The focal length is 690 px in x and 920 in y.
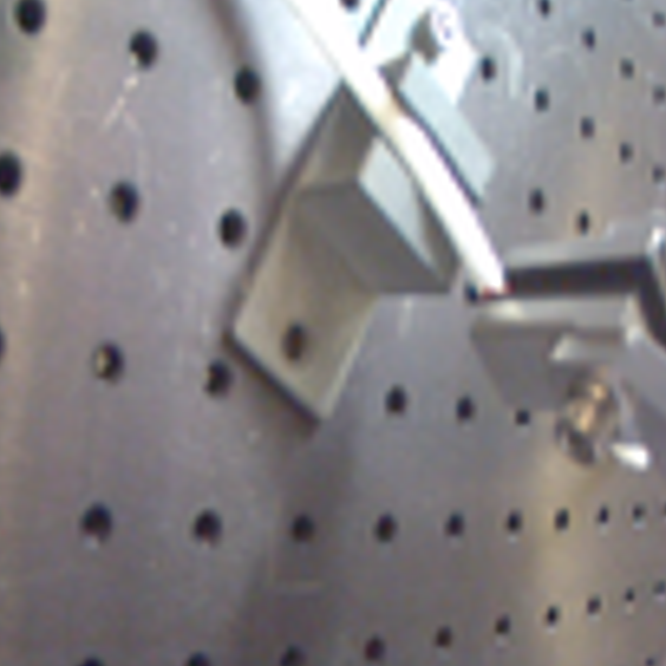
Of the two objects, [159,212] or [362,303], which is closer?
[159,212]

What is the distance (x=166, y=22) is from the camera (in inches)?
5.41

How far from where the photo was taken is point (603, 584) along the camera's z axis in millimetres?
230

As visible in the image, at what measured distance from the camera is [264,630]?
15.4cm

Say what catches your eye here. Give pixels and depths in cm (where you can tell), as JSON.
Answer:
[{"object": "fixture", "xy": [323, 251], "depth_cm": 15.7}, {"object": "cable", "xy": [388, 114]}]

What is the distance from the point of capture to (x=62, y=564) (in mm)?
128

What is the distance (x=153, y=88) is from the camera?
137mm

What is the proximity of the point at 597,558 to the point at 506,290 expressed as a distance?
123mm

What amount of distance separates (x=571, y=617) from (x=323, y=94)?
6.13 inches

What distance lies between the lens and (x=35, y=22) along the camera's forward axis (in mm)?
136

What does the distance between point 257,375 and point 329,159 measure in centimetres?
3.9

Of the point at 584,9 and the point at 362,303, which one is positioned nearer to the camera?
the point at 362,303

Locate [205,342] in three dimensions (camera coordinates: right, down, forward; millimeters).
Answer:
(-27, 2, 145)

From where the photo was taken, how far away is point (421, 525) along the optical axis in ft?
0.589

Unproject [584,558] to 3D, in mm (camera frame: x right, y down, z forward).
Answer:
(87, 59, 223)

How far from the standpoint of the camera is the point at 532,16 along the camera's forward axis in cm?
20.1

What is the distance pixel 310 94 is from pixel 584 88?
0.110 meters

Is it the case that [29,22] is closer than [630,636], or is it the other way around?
[29,22]
